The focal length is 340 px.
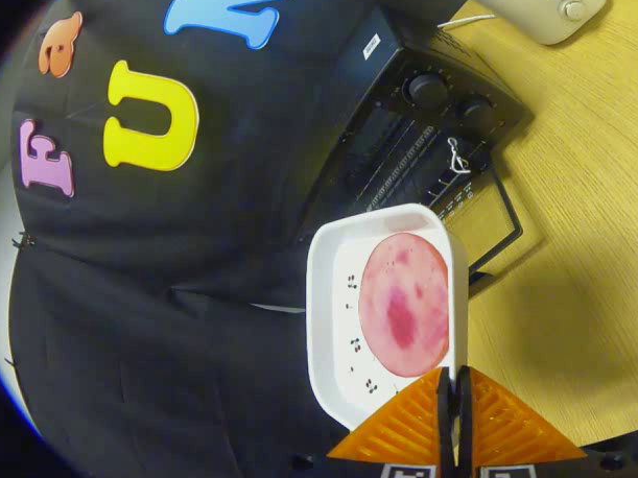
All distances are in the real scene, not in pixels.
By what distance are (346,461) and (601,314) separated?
10.26 inches

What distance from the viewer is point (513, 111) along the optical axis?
0.963 ft

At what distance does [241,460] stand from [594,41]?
4.025 feet

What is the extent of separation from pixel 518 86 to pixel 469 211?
0.206 m

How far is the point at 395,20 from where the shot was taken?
0.308 m

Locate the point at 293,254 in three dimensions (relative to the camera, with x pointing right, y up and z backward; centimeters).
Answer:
(-8.3, -5.4, -110.8)

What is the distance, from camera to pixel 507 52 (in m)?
0.376

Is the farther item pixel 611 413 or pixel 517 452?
pixel 611 413

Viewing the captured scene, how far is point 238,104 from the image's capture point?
0.760 metres

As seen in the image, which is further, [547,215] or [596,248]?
[547,215]

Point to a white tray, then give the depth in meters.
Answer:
(335,290), 0.240 meters

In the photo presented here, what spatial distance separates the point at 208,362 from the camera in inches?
37.05

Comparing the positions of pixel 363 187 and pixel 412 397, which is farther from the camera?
pixel 363 187

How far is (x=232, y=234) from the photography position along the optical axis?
1050 mm

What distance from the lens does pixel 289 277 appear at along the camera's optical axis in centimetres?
112.7

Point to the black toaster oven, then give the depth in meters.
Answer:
(424,139), 0.430 meters

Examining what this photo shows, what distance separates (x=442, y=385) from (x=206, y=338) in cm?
100.9

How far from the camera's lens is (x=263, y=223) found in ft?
3.356

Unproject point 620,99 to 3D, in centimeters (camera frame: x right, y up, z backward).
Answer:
(26.4, 16.2, -20.3)
